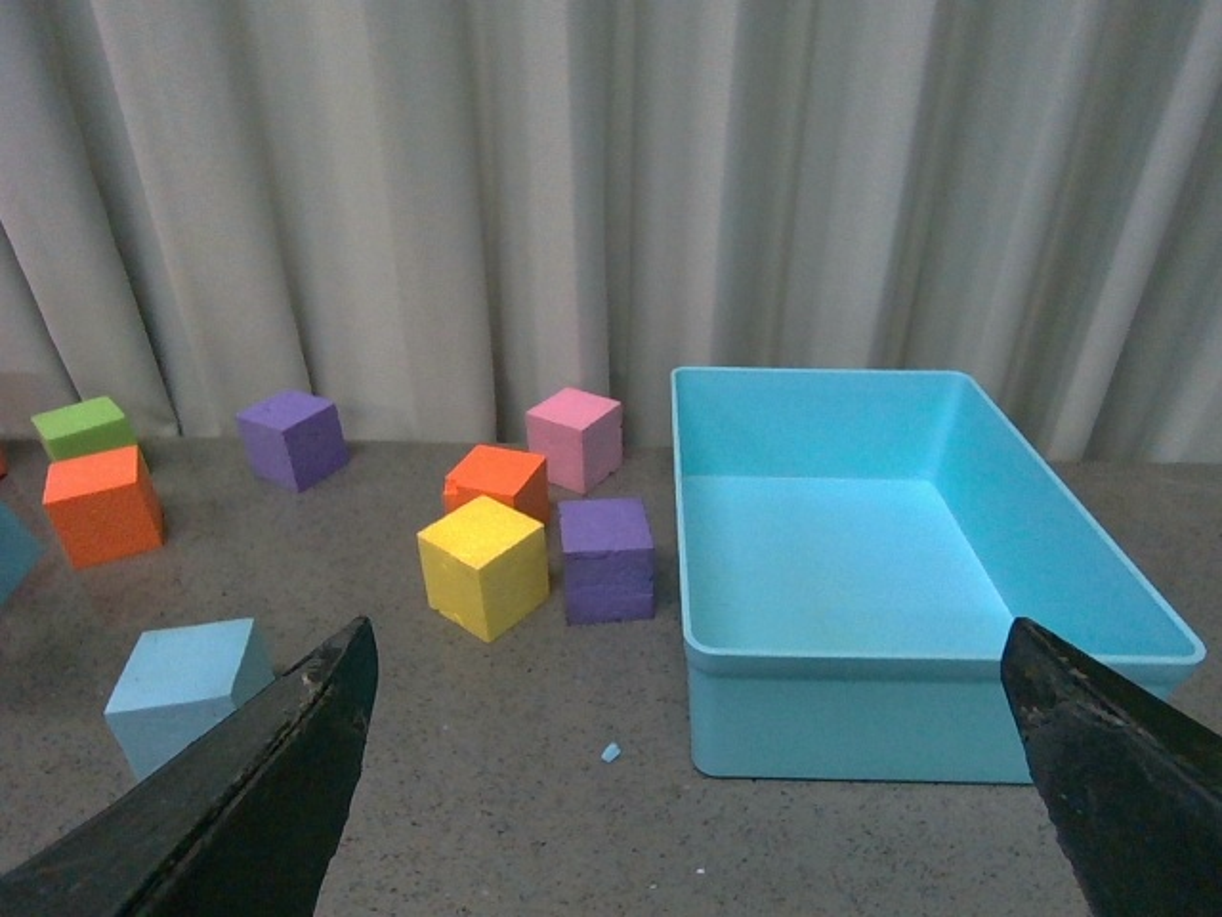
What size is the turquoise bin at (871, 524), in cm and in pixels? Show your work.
True size ≈ 28.0 cm
Edge pixels: (681, 572), (1147, 579)
Apparent size = sqrt((1147 - 681)^2 + (579 - 572)^2) = 466 px
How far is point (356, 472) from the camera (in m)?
0.675
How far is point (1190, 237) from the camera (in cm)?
63.8
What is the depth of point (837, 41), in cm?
59.1
